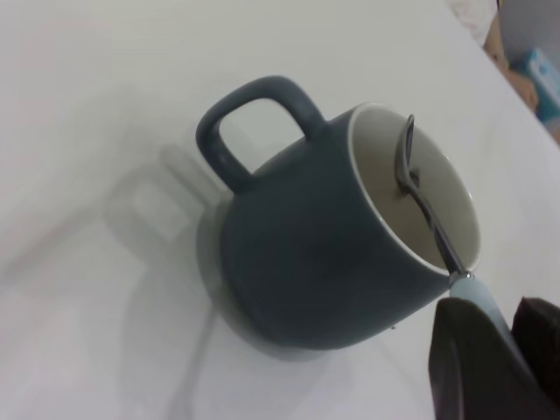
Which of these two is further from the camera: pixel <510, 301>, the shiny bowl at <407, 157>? pixel <510, 301>
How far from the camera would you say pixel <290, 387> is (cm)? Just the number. 23.9
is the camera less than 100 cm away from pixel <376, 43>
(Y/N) Y.
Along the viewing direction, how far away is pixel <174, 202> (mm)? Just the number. 247
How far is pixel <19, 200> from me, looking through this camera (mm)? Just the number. 200
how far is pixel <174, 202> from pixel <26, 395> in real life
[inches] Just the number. 4.1
